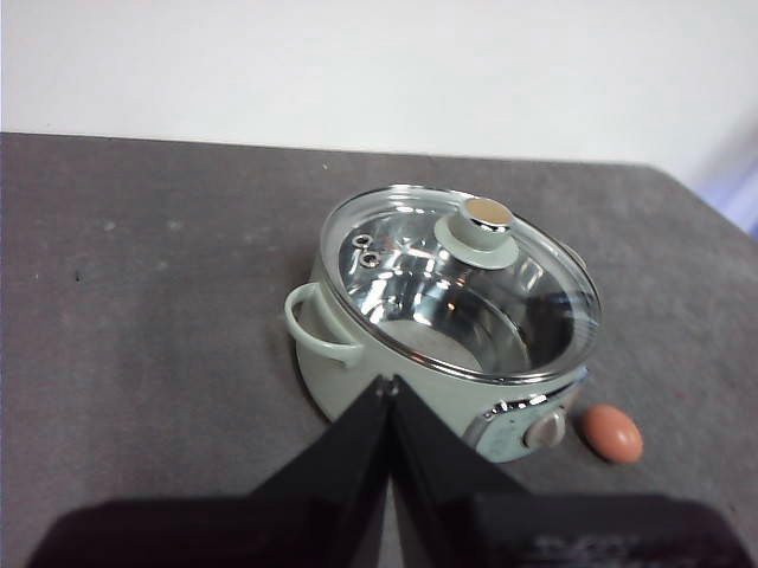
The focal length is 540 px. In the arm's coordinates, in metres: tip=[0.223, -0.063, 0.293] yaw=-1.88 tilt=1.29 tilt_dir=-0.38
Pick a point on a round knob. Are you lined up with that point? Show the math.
Round knob: pixel (546, 432)
Going straight down, the gripper lands: below the picture
Offset right in the picture ≈ 0.164 m
Offset up in the picture ≈ 0.160 m
Picture right, in the arm's axes = (cos(yaw), sin(yaw)) = (cos(-1.88), sin(-1.88)) = (-0.304, -0.953)
Picture up, in the arm's axes = (-sin(yaw), cos(yaw)) = (0.953, -0.304)
Move = offset right * picture right + offset up * picture up = 0.164 * (-0.304, -0.953) + 0.160 * (0.953, -0.304) = (0.103, -0.205) m
Target = tip + move = (0.223, -0.063) + (0.103, -0.205) = (0.326, -0.268) m
Distance to move = sqrt(0.103^2 + (-0.205)^2) = 0.229 m
Lined up (within 0.02 m)? 0.229 >= 0.02, so no
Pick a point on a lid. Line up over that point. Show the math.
Lid: pixel (456, 283)
Going straight down, the gripper lands: below the picture
Offset right in the picture ≈ 0.119 m
Offset up in the picture ≈ 0.343 m
Picture right, in the arm's axes = (cos(yaw), sin(yaw)) = (cos(-1.88), sin(-1.88)) = (-0.304, -0.953)
Picture up, in the arm's axes = (-sin(yaw), cos(yaw)) = (0.953, -0.304)
Move = offset right * picture right + offset up * picture up = 0.119 * (-0.304, -0.953) + 0.343 * (0.953, -0.304) = (0.291, -0.218) m
Target = tip + move = (0.223, -0.063) + (0.291, -0.218) = (0.514, -0.281) m
Distance to move = sqrt(0.291^2 + (-0.218)^2) = 0.364 m
Lined up before the move (within 0.02 m)? 0.364 >= 0.02, so no
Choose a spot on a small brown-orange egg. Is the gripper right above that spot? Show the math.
Small brown-orange egg: pixel (614, 437)
Going straight down, the gripper lands: below the picture
Offset right in the picture ≈ 0.266 m
Offset up in the picture ≈ 0.214 m
Picture right, in the arm's axes = (cos(yaw), sin(yaw)) = (cos(-1.88), sin(-1.88)) = (-0.304, -0.953)
Picture up, in the arm's axes = (-sin(yaw), cos(yaw)) = (0.953, -0.304)
Move = offset right * picture right + offset up * picture up = 0.266 * (-0.304, -0.953) + 0.214 * (0.953, -0.304) = (0.123, -0.319) m
Target = tip + move = (0.223, -0.063) + (0.123, -0.319) = (0.346, -0.382) m
Distance to move = sqrt(0.123^2 + (-0.319)^2) = 0.342 m
Lined up (within 0.02 m)? 0.342 >= 0.02, so no
